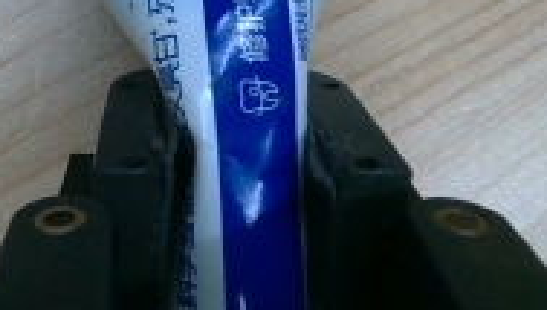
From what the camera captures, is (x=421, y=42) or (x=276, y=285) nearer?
(x=276, y=285)

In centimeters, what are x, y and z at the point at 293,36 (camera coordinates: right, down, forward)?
(0.2, -1.5, 8.2)

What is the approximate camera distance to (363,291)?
3.22 inches

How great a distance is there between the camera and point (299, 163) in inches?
3.29

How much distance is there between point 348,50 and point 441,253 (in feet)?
0.221

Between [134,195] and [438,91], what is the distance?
80 mm

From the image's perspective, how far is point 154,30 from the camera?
0.080 meters

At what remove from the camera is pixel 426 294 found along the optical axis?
7.0 cm

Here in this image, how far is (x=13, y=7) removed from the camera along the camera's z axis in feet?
0.380

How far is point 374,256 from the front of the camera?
0.080 metres

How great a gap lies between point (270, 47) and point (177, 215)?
2.5 cm

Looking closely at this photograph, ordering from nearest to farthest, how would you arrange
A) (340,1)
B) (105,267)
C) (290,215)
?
(105,267)
(290,215)
(340,1)

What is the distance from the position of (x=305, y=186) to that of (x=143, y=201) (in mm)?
22

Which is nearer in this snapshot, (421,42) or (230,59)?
(230,59)

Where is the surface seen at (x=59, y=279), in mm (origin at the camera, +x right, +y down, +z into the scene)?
(-21, 12, 60)

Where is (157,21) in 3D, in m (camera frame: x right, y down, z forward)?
(-0.015, -0.017, 0.080)

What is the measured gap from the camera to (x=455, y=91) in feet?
0.441

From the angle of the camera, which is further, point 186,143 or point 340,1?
point 340,1

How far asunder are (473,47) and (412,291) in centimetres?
7.6

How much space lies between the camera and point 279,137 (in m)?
0.082

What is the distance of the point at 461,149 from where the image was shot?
135 millimetres

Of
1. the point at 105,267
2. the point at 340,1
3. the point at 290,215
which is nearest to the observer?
the point at 105,267
